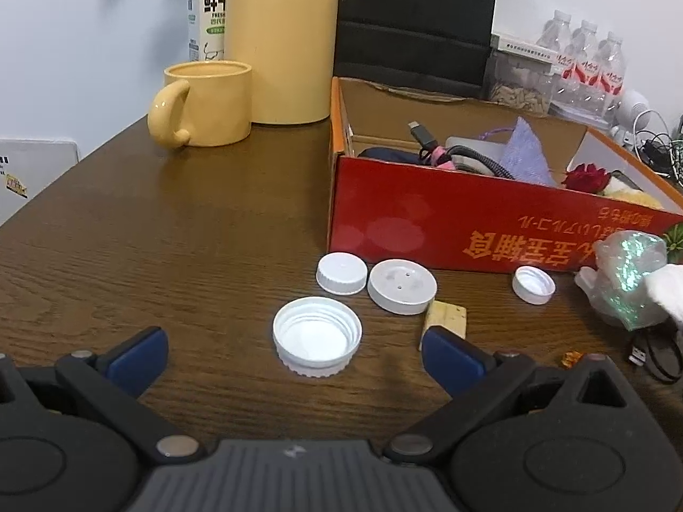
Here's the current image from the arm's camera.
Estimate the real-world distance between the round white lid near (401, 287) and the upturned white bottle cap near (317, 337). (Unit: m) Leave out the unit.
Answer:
0.067
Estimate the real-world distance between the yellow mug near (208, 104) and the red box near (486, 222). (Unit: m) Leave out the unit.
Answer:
0.283
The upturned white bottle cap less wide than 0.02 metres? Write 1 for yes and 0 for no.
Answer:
0
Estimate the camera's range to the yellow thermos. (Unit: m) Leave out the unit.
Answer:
0.402
